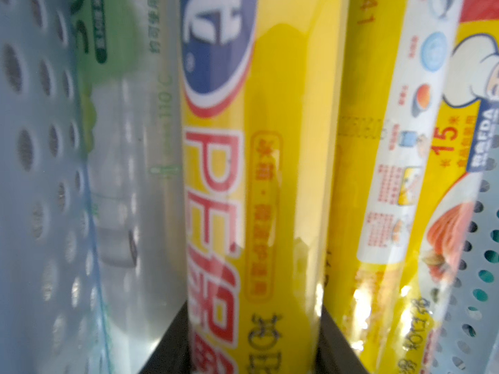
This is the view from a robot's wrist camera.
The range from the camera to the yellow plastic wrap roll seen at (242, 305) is 57 mm.
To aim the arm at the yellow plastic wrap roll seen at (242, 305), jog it 1 mm to the left and 36 mm up.
